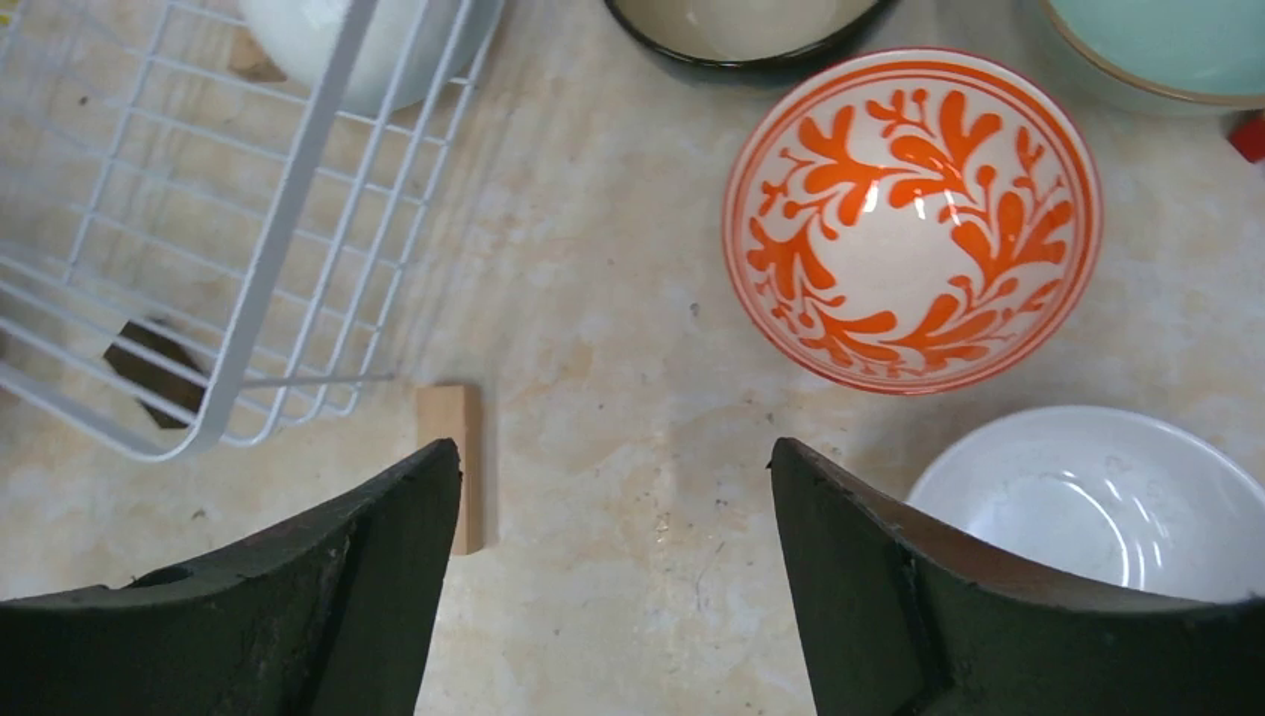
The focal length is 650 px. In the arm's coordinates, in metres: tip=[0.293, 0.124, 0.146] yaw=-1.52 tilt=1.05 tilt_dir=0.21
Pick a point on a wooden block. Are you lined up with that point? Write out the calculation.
Wooden block: at (446, 413)
Where the gripper would land if lowered straight down: (703, 457)
Gap right in the image ≈ -0.113 m
Gap up in the image ≈ 0.019 m
Image right, in the arm's axes = (cos(yaw), sin(yaw)) = (cos(-1.52), sin(-1.52)) = (0.051, -0.999)
Image up, in the arm's axes = (-sin(yaw), cos(yaw)) = (0.999, 0.051)
Move = gap right × image right + gap up × image up = -0.113 × (0.051, -0.999) + 0.019 × (0.999, 0.051) = (0.013, 0.114) m
Target = tip + move = (0.293, 0.124) + (0.013, 0.114) = (0.306, 0.238) m
Length of the move = √(0.013² + 0.114²) = 0.115 m
Lined up (within 0.02 m)? 0.115 ≥ 0.02, so no
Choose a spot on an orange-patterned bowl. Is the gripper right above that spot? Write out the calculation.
Orange-patterned bowl: at (915, 217)
Where the gripper would land if lowered straight down: (703, 457)
Gap right in the image ≈ 0.087 m
Gap up in the image ≈ 0.092 m
Image right, in the arm's axes = (cos(yaw), sin(yaw)) = (cos(-1.52), sin(-1.52)) = (0.051, -0.999)
Image up, in the arm's axes = (-sin(yaw), cos(yaw)) = (0.999, 0.051)
Move = gap right × image right + gap up × image up = 0.087 × (0.051, -0.999) + 0.092 × (0.999, 0.051) = (0.096, -0.082) m
Target = tip + move = (0.293, 0.124) + (0.096, -0.082) = (0.389, 0.042) m
Length of the move = √(0.096² + (-0.082)²) = 0.126 m
Lined up (within 0.02 m)? 0.126 ≥ 0.02, so no
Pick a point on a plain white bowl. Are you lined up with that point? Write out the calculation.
Plain white bowl: at (1097, 500)
Where the gripper would land if lowered straight down: (703, 457)
Gap right in the image ≈ 0.143 m
Gap up in the image ≈ -0.015 m
Image right, in the arm's axes = (cos(yaw), sin(yaw)) = (cos(-1.52), sin(-1.52)) = (0.051, -0.999)
Image up, in the arm's axes = (-sin(yaw), cos(yaw)) = (0.999, 0.051)
Move = gap right × image right + gap up × image up = 0.143 × (0.051, -0.999) + (-0.015) × (0.999, 0.051) = (-0.008, -0.144) m
Target = tip + move = (0.293, 0.124) + (-0.008, -0.144) = (0.285, -0.020) m
Length of the move = √((-0.008)² + (-0.144)²) = 0.144 m
Lined up (within 0.02 m)? 0.144 ≥ 0.02, so no
